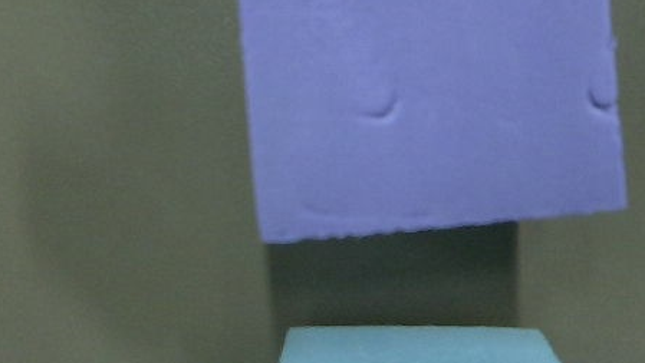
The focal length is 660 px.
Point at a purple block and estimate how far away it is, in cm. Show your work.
Pixel: (423, 43)
Edges: (243, 59), (610, 25)
Apparent span = √((610 - 243)² + (59 - 25)²) = 369 px
Actual span ≈ 6.0 cm
Depth = focal length · actual span / apparent span = 660 · 6.0 / 369 = 10.7 cm
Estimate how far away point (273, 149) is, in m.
0.107
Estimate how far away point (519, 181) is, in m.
0.109
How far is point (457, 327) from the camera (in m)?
0.156
